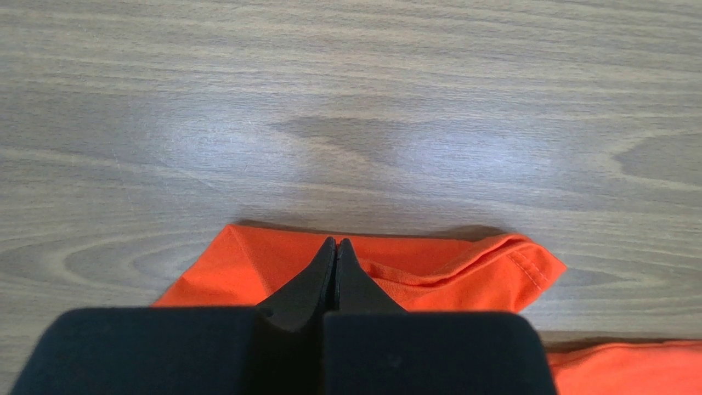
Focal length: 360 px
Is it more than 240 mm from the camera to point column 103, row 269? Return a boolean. false
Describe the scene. A bright orange-red cloth garment lies on a grey-brown surface, with part of it folded and creased near the middle. A dark gripper reaches in from the bottom edge over the cloth, and more of the same coloured fabric shows at the lower right. Light reflects softly off the surface above.
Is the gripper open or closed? Closed, or nearly so
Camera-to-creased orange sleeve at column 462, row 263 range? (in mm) 188
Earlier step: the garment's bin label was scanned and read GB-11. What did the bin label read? The bin label read GB-11.
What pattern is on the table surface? Wood grain
